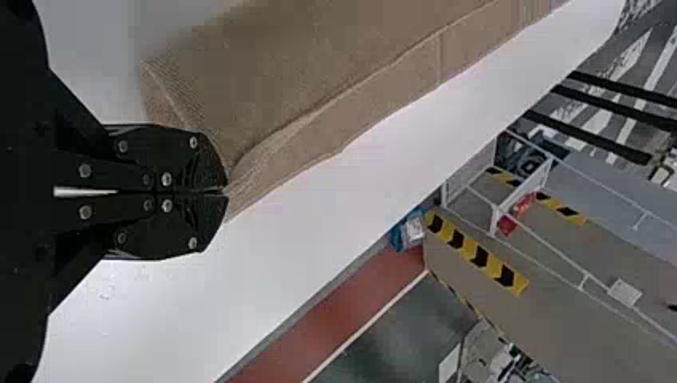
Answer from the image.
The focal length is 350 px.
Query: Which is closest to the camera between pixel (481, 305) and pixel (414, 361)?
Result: pixel (481, 305)
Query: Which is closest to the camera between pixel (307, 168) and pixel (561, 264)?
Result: pixel (307, 168)
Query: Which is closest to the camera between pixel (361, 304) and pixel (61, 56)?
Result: pixel (61, 56)
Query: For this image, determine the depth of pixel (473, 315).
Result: 5.47 meters
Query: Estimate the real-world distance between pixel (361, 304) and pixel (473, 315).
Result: 3.55 meters
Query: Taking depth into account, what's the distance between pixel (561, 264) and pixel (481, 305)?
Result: 0.73 meters
